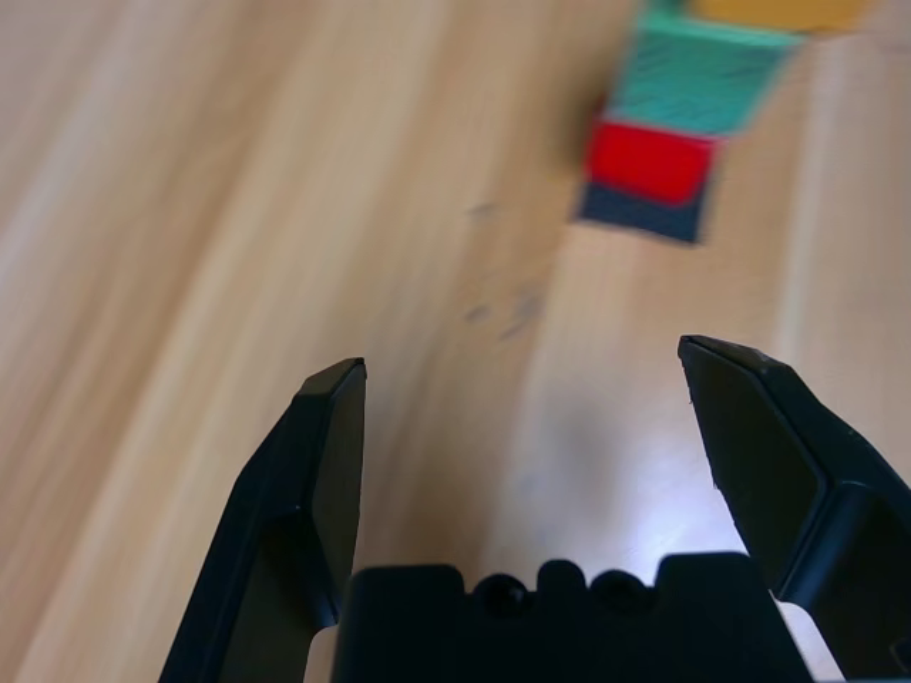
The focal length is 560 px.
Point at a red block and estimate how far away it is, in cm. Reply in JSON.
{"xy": [662, 167], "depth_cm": 19.8}
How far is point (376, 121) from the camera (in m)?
0.239
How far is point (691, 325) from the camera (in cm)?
20.3
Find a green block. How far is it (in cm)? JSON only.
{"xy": [698, 77], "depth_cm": 15.5}
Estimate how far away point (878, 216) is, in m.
0.207
